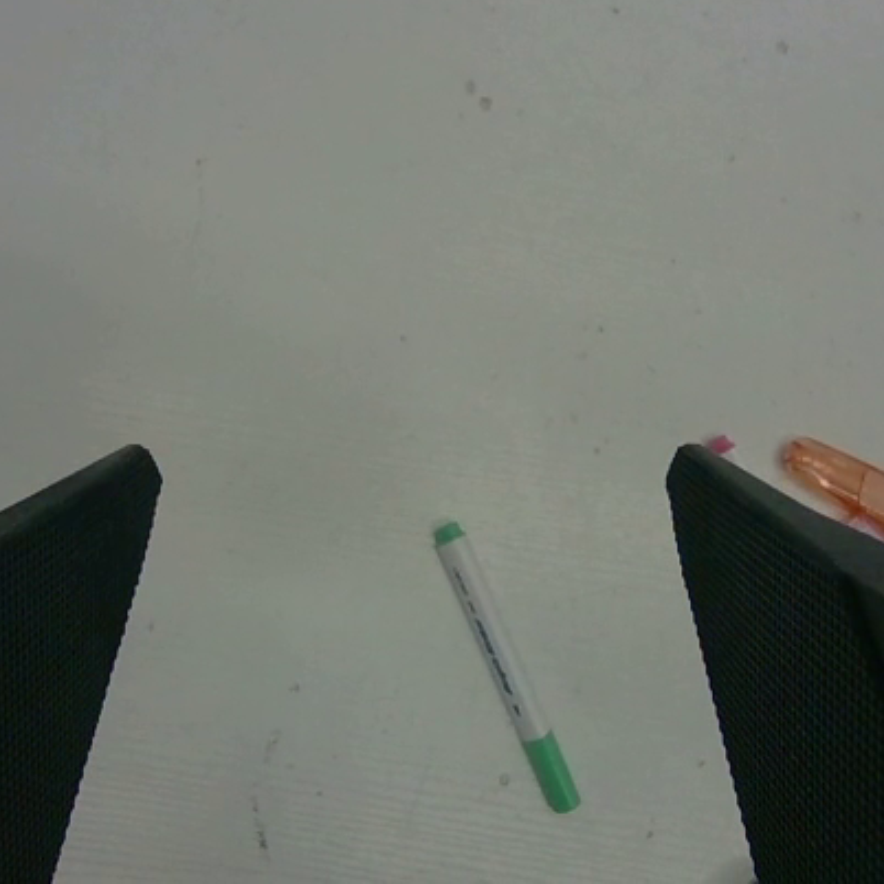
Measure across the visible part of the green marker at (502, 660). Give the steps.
True size ≈ 12.3 cm
Edges: (444, 527), (569, 811)
Apparent size = √((569 - 444)² + (811 - 527)²) = 310 px
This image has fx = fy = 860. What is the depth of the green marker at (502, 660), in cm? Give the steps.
Depth = focal length · true size / apparent size = 860 · 12.3 / 310 = 34.1 cm
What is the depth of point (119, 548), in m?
0.136
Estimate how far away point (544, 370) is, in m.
0.396
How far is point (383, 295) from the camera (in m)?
0.391
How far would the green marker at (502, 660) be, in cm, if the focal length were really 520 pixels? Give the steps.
Depth = focal length · true size / apparent size = 520 · 12.3 / 310 = 20.6 cm
